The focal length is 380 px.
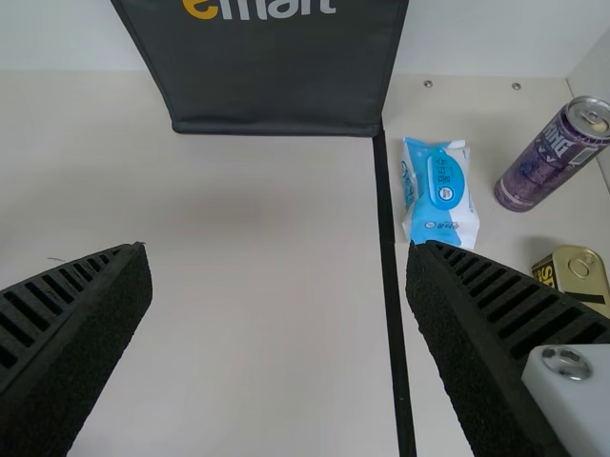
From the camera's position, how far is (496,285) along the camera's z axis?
0.09 meters

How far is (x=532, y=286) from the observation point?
0.08 meters

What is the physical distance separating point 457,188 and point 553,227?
159mm

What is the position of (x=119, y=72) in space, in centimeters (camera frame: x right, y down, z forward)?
(-29.5, -24.6, 58.8)

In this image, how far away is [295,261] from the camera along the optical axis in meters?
0.46

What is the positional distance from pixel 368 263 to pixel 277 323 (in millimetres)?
131

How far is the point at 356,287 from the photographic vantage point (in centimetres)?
44.7

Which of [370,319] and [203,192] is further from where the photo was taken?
[203,192]

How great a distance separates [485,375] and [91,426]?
43.8 centimetres

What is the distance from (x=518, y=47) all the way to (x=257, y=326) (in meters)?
0.56

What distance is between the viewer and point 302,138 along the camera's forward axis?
53.9cm

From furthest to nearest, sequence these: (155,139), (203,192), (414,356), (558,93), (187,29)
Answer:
1. (558,93)
2. (155,139)
3. (203,192)
4. (414,356)
5. (187,29)

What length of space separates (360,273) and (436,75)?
0.36m

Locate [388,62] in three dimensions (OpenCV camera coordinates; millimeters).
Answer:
(97, -194, 436)

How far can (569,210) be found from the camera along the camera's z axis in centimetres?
50.0

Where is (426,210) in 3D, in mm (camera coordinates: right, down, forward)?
(141, -20, 438)

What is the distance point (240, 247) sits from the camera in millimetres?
466

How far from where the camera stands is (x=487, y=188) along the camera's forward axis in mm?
512

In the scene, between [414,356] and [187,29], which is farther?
[414,356]

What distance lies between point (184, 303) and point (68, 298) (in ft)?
1.21

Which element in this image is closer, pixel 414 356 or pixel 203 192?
pixel 414 356

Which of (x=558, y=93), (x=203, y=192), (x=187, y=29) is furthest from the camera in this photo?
(x=558, y=93)

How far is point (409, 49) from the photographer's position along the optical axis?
0.57 m
